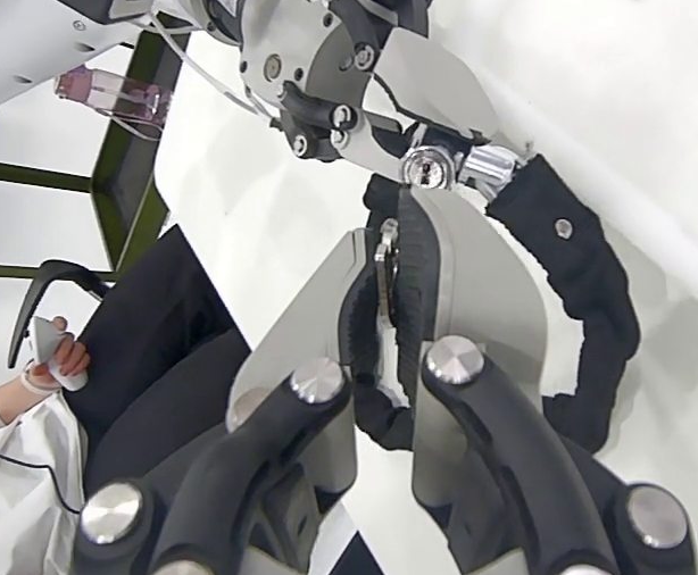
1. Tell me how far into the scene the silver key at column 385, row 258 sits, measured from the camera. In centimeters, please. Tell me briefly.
11.8 centimetres or so.
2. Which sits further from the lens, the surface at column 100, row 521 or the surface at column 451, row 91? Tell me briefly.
Farther: the surface at column 451, row 91
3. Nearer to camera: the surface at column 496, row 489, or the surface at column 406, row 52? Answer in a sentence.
It looks like the surface at column 496, row 489 is nearer.
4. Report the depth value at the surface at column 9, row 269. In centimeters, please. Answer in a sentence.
Its depth is about 101.9 centimetres.
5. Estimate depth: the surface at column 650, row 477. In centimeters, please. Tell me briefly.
22.6 centimetres.
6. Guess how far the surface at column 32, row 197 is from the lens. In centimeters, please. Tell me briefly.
Around 380.2 centimetres.
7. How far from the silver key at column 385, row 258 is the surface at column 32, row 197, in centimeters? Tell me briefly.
Around 430.5 centimetres.
